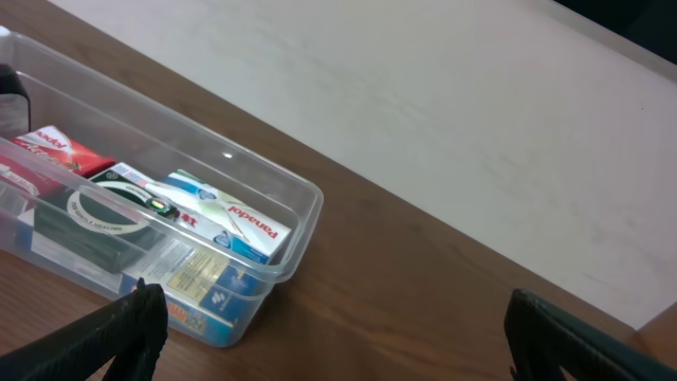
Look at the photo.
1. Of the two, pixel 567,73 and pixel 278,96, which one is farther back? Use a full sentence.
As for pixel 567,73 and pixel 278,96, the farther away is pixel 278,96.
2. Tell me the distance from the viewpoint to pixel 362,300. Roughly is fine. Tell me briefly.
The picture puts pixel 362,300 at a depth of 37 cm.
3. Work out how far pixel 567,73 is from pixel 402,21. Roughly is fine. Tell me briefly.
The estimated distance from pixel 402,21 to pixel 567,73 is 25 cm.
4. Which is closer: pixel 402,21, pixel 90,170? Use a full sentence.
Looking at pixel 402,21 and pixel 90,170, the camera sits closer to pixel 90,170.
5. Let me know whether pixel 417,39 is farther from the camera than 30 cm.
Yes.
